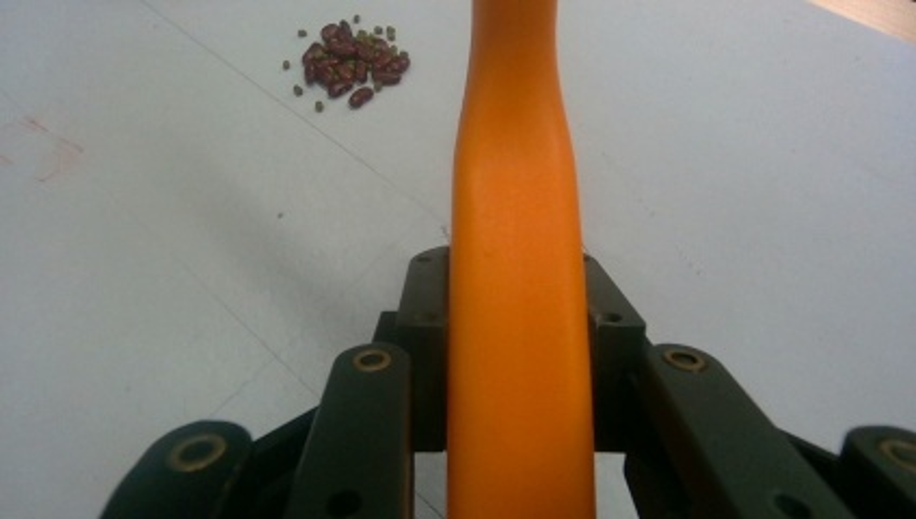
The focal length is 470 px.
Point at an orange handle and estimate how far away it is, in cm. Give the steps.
Position in the image: (519, 373)
Opposite edges: (452, 259), (582, 259)
Apparent span = 582 − 452 = 130 px
Actual span ≈ 2.2 cm
Depth = focal length × actual span / apparent span = 470 × 2.2 / 130 = 8.0 cm
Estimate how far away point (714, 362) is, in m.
0.071
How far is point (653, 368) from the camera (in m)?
0.070
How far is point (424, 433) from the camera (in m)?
0.078
